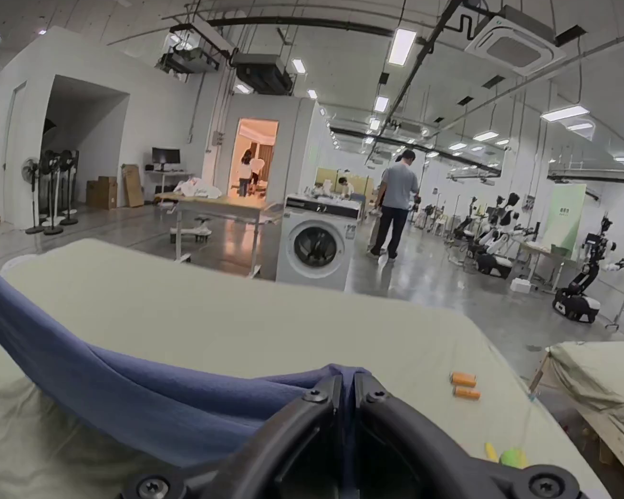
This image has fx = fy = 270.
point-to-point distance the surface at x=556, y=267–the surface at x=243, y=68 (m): 7.8
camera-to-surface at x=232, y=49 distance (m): 5.2
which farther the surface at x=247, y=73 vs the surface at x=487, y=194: surface at x=487, y=194
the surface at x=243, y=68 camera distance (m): 5.1
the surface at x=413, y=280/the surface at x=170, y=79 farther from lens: surface at x=170, y=79
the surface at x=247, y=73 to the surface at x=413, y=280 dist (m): 5.6
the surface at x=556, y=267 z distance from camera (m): 3.8
